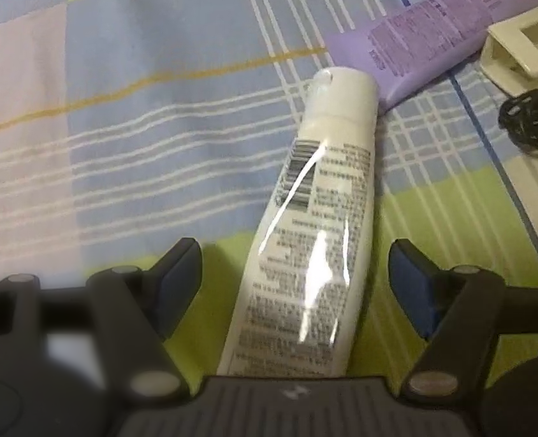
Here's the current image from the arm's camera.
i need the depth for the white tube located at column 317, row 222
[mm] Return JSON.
{"value_mm": 166}
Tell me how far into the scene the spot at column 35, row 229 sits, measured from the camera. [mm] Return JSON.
{"value_mm": 182}
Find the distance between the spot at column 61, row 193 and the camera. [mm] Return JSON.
{"value_mm": 187}
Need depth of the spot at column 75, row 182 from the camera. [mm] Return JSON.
{"value_mm": 189}
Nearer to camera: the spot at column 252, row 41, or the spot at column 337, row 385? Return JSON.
{"value": "spot at column 337, row 385"}
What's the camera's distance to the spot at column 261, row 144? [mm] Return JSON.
{"value_mm": 193}
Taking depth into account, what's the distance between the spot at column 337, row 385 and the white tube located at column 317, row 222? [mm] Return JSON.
{"value_mm": 102}
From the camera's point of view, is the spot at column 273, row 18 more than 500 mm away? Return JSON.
{"value": false}
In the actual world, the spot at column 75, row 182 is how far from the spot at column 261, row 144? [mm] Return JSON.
{"value_mm": 80}
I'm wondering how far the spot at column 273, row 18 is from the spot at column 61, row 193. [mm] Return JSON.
{"value_mm": 127}
